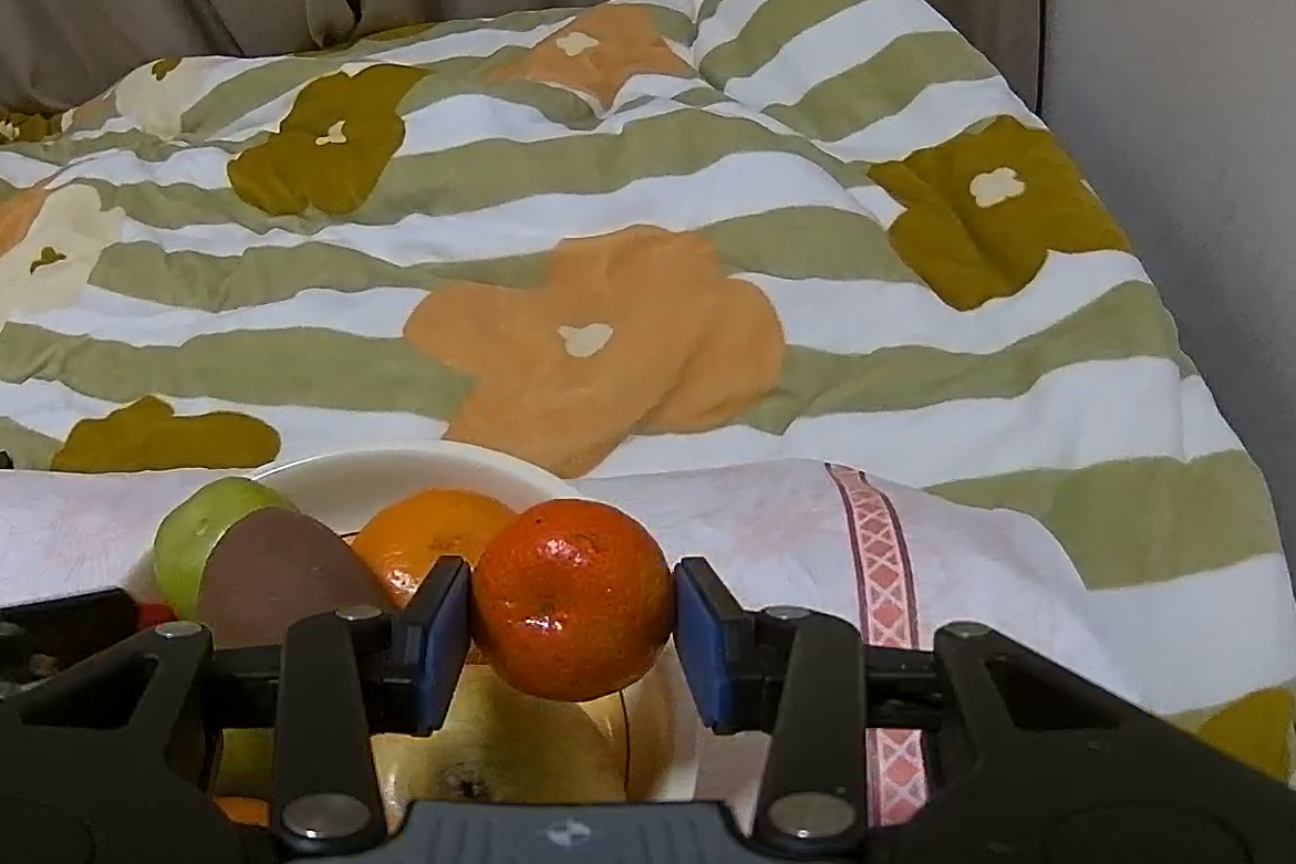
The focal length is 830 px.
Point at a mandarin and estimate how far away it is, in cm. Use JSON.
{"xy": [574, 596], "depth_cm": 12.7}
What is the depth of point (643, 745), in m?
0.192
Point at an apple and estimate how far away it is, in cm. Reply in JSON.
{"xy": [187, 537], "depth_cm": 23.0}
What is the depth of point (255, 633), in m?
0.176
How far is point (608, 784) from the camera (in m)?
0.164
